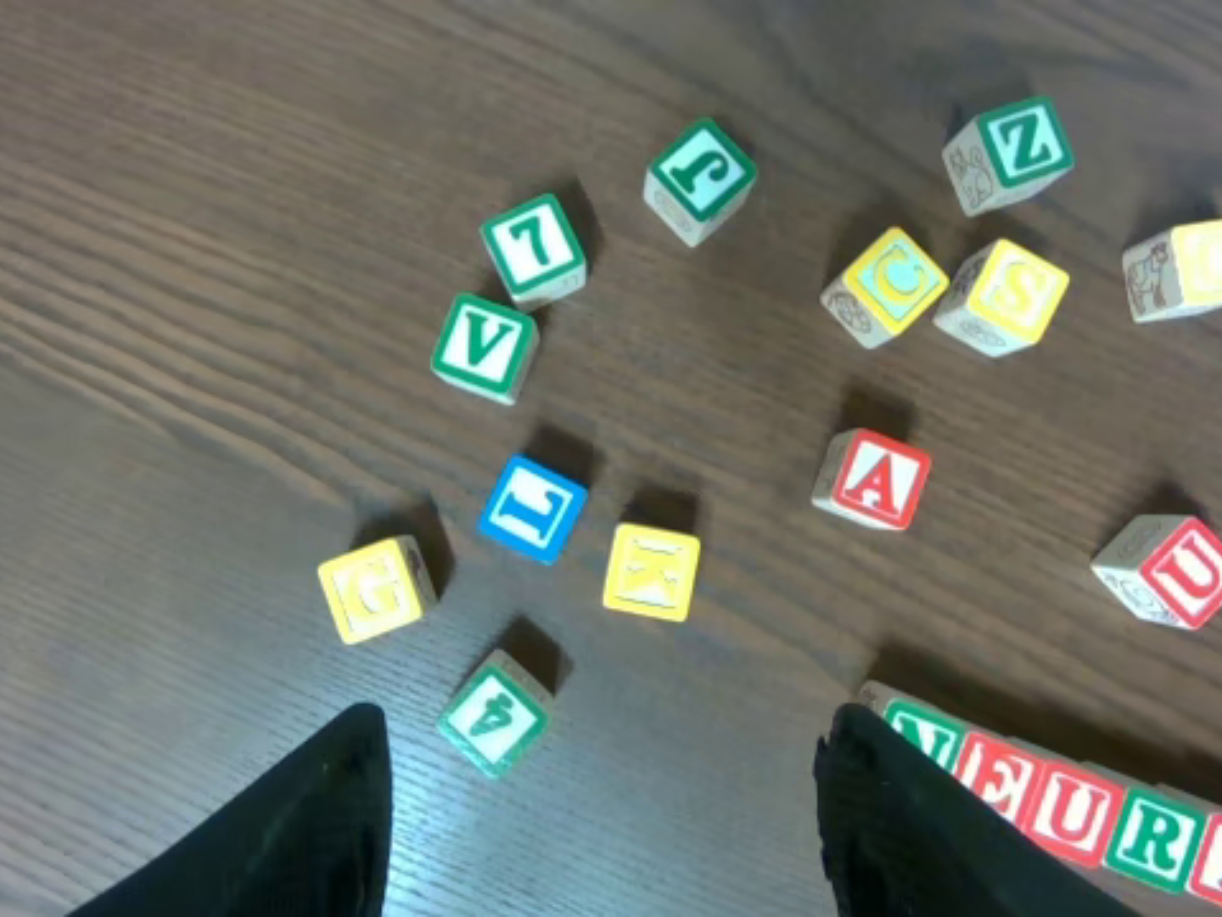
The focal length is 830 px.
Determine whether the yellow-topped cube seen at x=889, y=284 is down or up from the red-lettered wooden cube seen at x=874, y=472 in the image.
Up
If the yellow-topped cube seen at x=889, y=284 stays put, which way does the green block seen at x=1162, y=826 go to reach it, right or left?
Left
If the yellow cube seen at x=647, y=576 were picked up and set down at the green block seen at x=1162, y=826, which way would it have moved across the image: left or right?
Right
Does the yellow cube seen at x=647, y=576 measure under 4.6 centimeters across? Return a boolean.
True
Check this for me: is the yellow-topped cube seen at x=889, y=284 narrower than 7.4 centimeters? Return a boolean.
True
